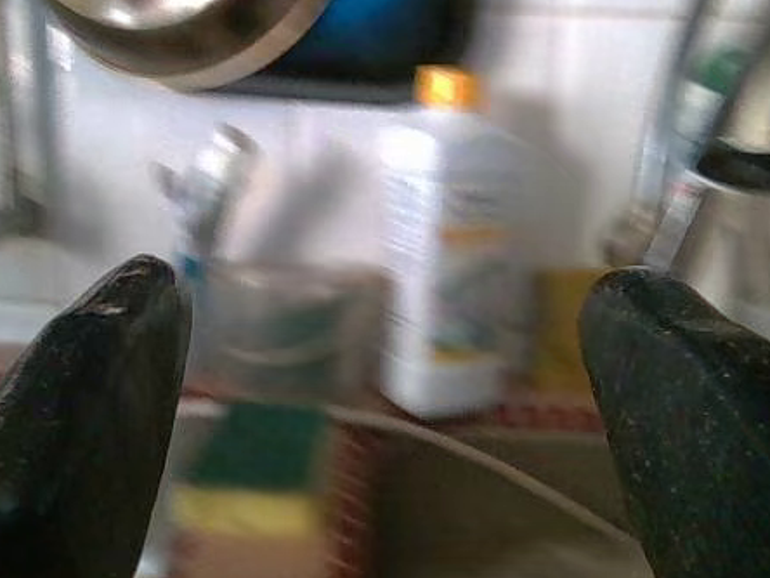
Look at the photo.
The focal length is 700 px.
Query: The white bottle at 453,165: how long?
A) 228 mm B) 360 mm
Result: A) 228 mm
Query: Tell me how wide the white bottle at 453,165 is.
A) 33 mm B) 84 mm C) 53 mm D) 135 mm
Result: B) 84 mm
